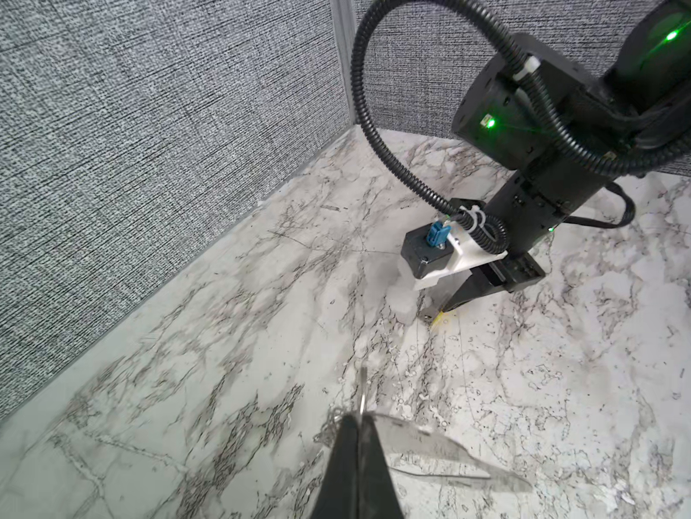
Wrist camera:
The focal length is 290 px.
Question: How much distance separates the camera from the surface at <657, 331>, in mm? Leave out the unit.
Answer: 302

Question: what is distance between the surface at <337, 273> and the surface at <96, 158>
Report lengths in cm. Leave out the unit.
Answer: 37.7

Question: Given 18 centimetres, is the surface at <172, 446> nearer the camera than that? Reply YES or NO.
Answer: NO

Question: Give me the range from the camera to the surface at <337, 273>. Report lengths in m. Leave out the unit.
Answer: 0.444

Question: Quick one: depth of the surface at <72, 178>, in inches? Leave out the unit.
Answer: 16.3

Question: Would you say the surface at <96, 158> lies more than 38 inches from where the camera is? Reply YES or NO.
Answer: NO

